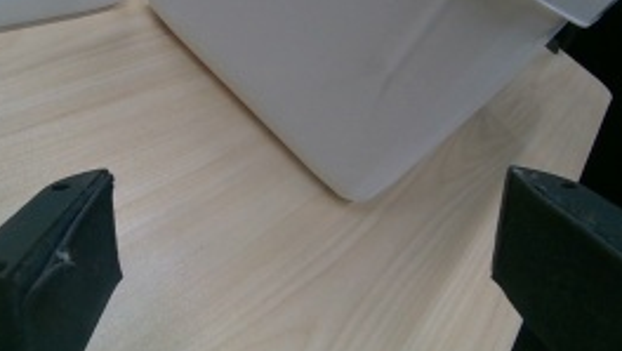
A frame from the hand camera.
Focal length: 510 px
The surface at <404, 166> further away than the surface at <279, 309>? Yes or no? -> Yes.
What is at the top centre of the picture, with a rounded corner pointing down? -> It is a plain, smooth, pale grey or white object that looks like a box or container.
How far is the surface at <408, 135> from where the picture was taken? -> Approximately 26.2 cm.
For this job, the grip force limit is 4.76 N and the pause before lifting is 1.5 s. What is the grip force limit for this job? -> The grip force limit is 4.76 N.
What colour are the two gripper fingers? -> Very dark, nearly black
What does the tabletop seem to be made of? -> Light wood or wood-effect laminate
